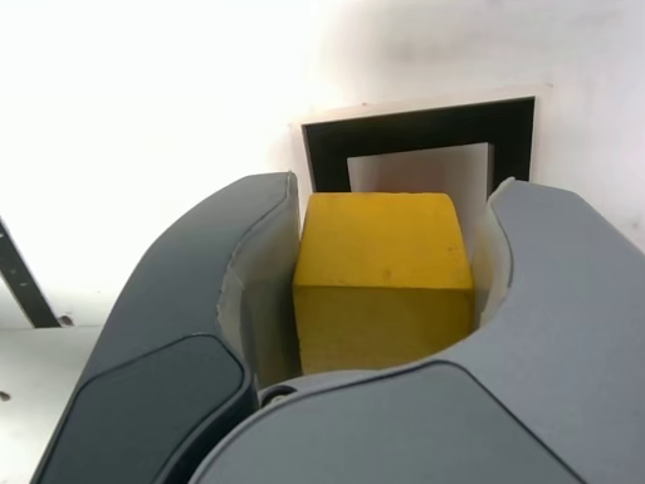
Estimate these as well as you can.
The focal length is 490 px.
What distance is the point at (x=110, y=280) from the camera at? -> The point at (x=110, y=280) sits about 27.3 cm away.
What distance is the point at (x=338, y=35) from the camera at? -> The point at (x=338, y=35) sits about 19.3 cm away.
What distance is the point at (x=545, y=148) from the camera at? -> The point at (x=545, y=148) sits about 21.5 cm away.
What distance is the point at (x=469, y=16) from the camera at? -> The point at (x=469, y=16) sits about 18.7 cm away.
